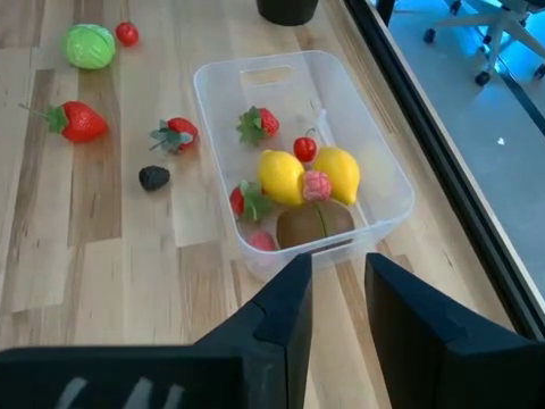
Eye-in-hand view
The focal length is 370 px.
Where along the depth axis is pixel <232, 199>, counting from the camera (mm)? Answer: 335mm
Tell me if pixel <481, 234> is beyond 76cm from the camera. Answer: Nope
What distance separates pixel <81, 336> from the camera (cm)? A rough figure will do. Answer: 29cm
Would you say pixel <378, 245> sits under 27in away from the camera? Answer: Yep
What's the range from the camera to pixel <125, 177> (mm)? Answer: 365mm
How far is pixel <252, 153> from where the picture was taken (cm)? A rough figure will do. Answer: 39cm
